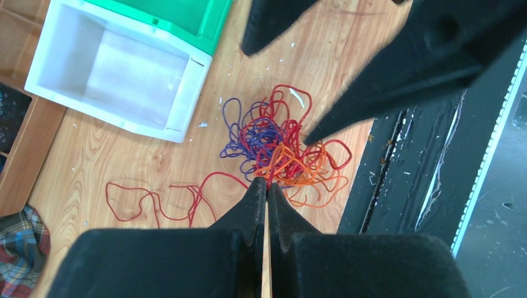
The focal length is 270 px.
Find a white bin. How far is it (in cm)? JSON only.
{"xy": [114, 68], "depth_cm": 38.0}
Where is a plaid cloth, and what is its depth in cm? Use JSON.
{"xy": [24, 234], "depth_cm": 38.4}
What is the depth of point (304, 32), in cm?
36.7
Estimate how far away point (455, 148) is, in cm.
36.2
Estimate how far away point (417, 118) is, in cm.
36.7
